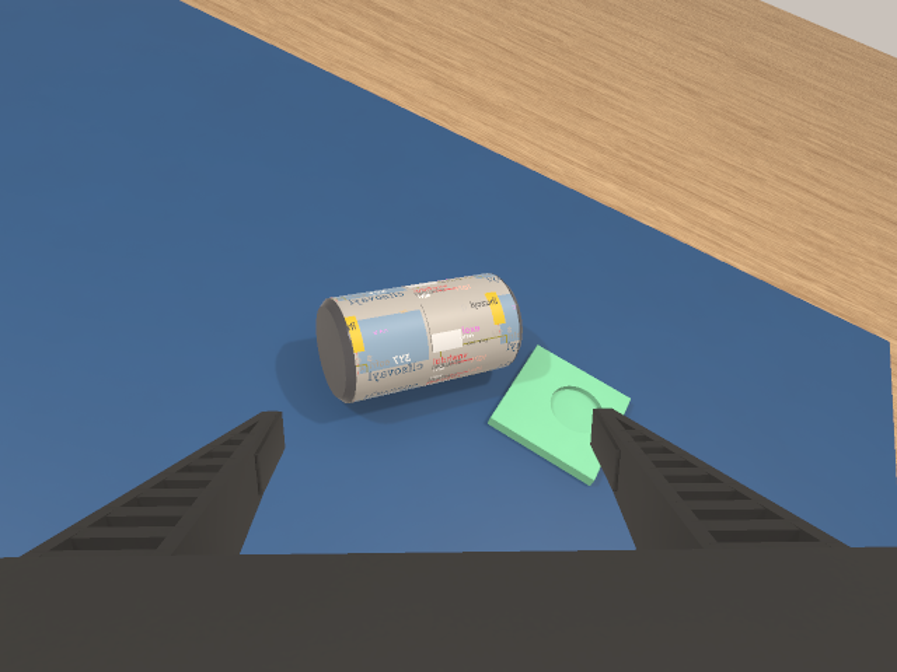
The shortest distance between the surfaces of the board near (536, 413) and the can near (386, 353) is 13 millimeters.
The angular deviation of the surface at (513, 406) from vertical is 90 degrees.
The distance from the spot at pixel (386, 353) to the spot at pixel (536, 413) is 119 millimeters.
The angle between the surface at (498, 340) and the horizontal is 60 degrees.
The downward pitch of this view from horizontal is 48 degrees.
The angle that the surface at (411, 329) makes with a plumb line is 61 degrees.
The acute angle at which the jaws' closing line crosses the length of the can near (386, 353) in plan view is 23 degrees.
